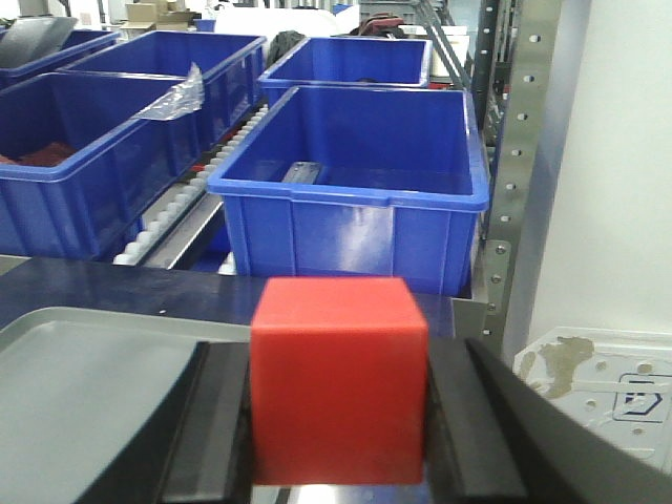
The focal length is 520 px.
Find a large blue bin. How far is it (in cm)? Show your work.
Pixel: (400, 196)
Edge pixels: (208, 184), (487, 194)
Apparent size = √((487 - 208)² + (194 - 184)²) = 279 px
Real size ≈ 33.3 cm
Distance = focal length · real size / apparent size = 520 · 33.3 / 279 = 62.1 cm
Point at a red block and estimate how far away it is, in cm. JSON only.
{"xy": [339, 351], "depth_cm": 9.4}
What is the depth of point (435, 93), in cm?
97.0
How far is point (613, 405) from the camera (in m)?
0.876
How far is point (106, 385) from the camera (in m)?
0.496
